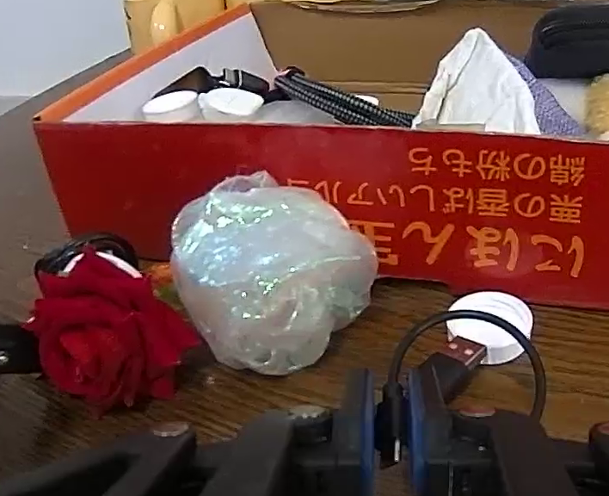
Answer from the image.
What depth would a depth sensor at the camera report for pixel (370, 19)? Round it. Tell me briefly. The depth is 16 inches.
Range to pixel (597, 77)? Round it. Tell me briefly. Approximately 11 inches.
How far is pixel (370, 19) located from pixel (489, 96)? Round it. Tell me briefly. Around 7 inches, point to point.
